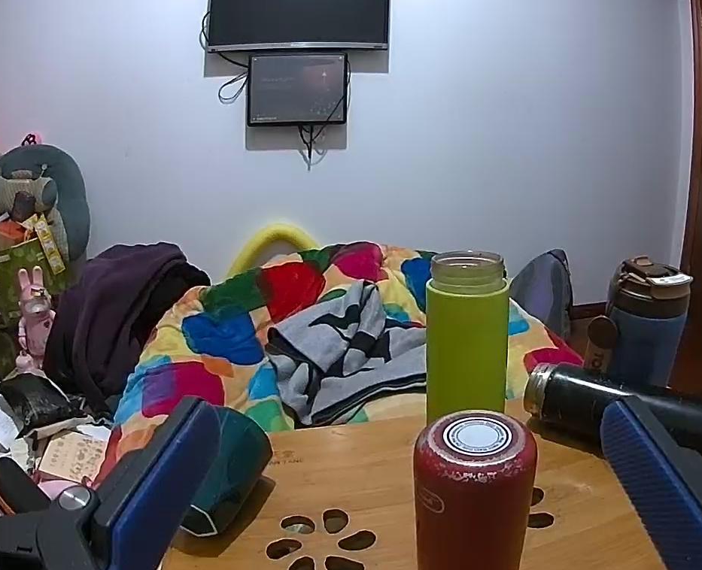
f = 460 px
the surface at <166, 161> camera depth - 1.80 metres
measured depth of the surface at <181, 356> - 0.79 metres
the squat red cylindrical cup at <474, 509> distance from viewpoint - 0.19 metres
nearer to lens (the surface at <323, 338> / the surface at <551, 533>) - the surface at <551, 533>
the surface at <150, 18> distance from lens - 1.60 metres
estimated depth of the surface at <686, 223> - 2.15 metres
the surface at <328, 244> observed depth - 2.02 metres
